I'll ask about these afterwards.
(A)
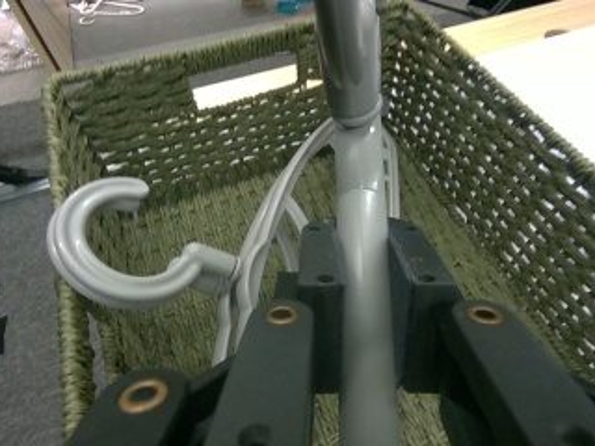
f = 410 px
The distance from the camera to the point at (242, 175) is 34.5 cm.
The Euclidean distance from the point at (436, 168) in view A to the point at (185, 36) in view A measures 173.2 cm.
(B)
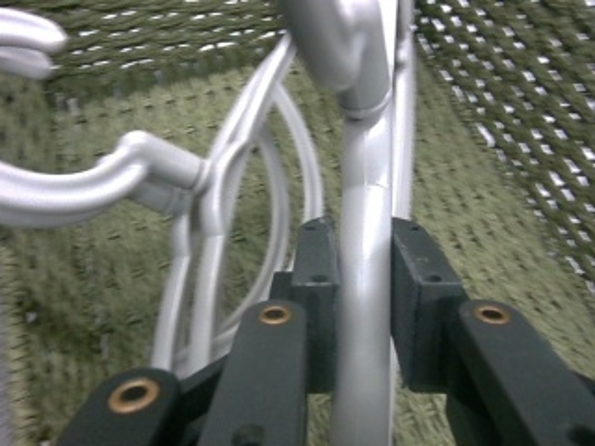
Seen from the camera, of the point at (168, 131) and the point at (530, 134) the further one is the point at (168, 131).
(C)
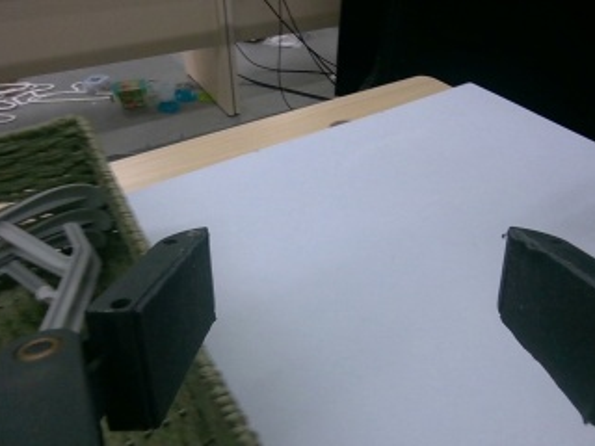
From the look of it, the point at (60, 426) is 5.0 cm from the camera.
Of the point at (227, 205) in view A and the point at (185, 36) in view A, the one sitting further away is the point at (185, 36) in view A.
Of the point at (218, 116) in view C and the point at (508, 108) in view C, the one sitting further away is the point at (218, 116) in view C.
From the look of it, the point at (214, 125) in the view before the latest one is 25.3 cm from the camera.
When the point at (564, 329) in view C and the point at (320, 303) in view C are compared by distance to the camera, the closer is the point at (564, 329) in view C.
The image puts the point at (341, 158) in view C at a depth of 47.5 cm.
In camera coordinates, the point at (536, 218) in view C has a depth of 39.8 cm.
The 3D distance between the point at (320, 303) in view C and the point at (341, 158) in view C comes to 20.9 cm.
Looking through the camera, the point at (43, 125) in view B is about 22.2 cm away.
